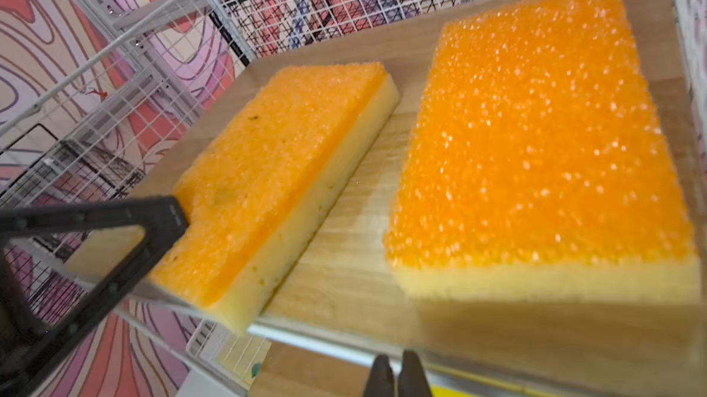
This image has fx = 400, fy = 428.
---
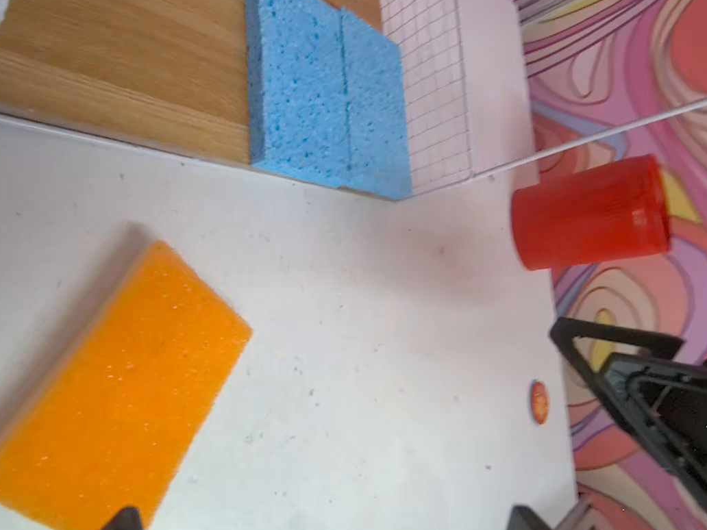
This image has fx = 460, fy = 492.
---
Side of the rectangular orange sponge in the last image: left.
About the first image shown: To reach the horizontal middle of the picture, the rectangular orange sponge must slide left.
